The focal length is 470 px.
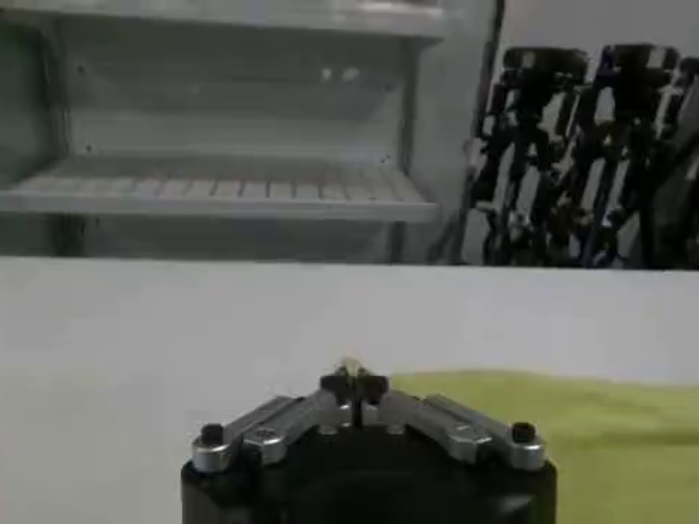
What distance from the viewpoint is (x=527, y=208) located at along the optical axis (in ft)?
3.741

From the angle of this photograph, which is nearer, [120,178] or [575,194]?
[120,178]

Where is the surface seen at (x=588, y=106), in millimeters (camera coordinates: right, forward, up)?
(560, 1132, 366)

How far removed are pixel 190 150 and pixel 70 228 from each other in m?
0.385

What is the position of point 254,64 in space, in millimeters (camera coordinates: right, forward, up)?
(-246, 1199, 506)

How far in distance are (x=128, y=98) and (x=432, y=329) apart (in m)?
1.100

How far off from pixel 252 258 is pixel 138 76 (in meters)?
0.559

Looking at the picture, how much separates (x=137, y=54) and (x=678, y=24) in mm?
1646

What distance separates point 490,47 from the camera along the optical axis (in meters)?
0.820

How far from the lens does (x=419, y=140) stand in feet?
3.782

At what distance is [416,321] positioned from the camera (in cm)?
44.5

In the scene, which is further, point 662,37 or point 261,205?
point 662,37

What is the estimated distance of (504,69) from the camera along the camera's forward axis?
4.070ft

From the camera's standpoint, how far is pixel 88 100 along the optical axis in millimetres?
1168

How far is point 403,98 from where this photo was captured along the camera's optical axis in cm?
127.3

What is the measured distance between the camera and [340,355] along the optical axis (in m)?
0.382

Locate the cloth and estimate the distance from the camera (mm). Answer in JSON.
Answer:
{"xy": [608, 426], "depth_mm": 320}

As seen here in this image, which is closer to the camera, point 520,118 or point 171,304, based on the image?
point 171,304
